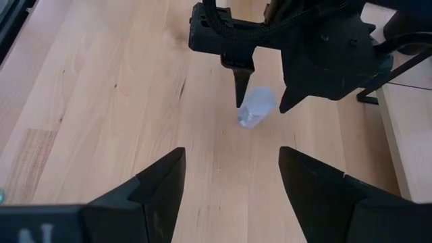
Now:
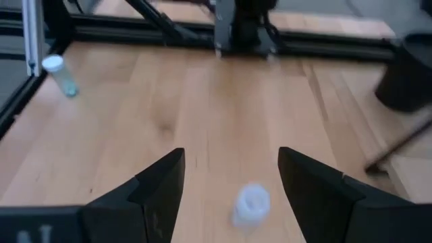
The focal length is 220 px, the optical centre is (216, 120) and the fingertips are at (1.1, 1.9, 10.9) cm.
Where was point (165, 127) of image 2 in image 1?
[181, 37]
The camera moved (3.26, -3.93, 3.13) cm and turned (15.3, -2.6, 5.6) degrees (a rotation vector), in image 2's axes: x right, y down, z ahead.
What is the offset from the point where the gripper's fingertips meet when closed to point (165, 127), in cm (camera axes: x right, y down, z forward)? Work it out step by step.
In image 1: (181, 37)
Lens distortion: small
Corrected for the turn = (181, 37) rotated by (-15.3, 2.6, -5.6) degrees = (188, 103)
Shift in y = 103 - 127 = -24 px
Pixels from centre = 103 - 120 = -17 px
Depth = (focal length · move down - pixels from centre · move ahead) / shift = (220 · (-3.93) - (-17) · 3.13) / (-24) = (-864.6 - (-53.21)) / (-24) = -811.39 / (-24) = 33.8 cm
Right of the camera = (x - centre x) · depth / focal length = (165 - 216) · 33.8 / 220 = -7.8 cm
Down from the camera = (y - centre y) · depth / focal length = (127 - 120) · 33.8 / 220 = 1.1 cm
From the fingertips = (right, down, depth) - fingertips = (-7.8, 1.1, 33.8) - (1.1, 1.9, 10.9) = (-8.9, -0.8, 22.9) cm
If I closed now, would that point be between the fingertips? no
